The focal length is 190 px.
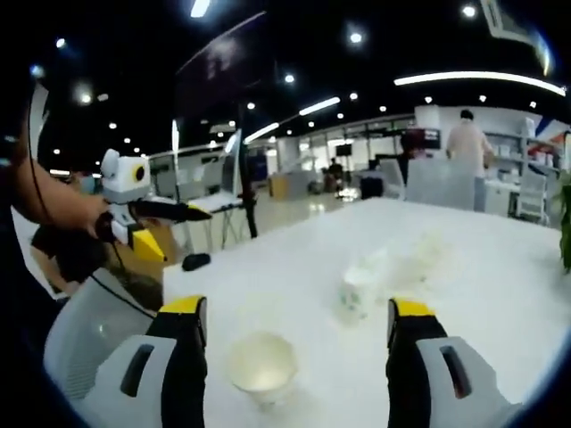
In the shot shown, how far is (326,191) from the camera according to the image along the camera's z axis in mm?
6071

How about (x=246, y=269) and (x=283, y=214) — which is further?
(x=283, y=214)

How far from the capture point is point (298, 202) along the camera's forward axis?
5314 millimetres

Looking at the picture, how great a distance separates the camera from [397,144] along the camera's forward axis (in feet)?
16.151

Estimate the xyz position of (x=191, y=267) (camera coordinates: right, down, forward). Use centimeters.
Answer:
(-29.8, 14.5, 47.4)

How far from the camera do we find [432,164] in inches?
32.62

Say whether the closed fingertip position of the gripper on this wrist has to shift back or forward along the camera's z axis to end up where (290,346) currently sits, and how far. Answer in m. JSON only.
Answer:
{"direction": "forward", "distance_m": 0.104}

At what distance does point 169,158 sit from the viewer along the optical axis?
5.389 metres

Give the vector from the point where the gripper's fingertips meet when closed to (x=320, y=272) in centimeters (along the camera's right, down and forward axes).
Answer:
(5.0, 7.5, 30.0)

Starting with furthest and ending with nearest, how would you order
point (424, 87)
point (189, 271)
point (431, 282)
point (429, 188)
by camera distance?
point (424, 87)
point (429, 188)
point (189, 271)
point (431, 282)

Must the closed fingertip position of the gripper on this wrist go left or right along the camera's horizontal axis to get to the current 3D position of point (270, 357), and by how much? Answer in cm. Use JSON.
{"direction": "left", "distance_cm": 4.5}

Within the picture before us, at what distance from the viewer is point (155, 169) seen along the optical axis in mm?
5226

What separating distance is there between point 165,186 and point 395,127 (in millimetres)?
7945

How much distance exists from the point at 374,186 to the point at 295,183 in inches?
93.74

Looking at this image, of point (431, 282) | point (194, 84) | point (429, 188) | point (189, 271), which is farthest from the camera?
point (429, 188)

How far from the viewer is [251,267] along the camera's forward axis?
1.583 feet

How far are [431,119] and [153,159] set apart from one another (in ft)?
28.567

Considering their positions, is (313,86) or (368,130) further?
(368,130)

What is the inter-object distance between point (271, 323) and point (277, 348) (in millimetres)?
57

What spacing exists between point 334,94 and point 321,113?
1580mm

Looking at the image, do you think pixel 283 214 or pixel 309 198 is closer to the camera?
pixel 283 214

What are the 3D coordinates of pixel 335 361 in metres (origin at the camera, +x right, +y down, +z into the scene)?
(0.055, 0.195, 0.195)

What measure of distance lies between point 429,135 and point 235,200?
2.940m

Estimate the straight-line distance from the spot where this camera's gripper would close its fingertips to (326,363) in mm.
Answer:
159

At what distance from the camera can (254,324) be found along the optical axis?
28.2cm

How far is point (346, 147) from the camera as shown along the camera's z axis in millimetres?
4535

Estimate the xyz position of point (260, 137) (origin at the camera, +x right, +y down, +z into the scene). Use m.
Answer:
(-1.132, -2.668, 5.902)
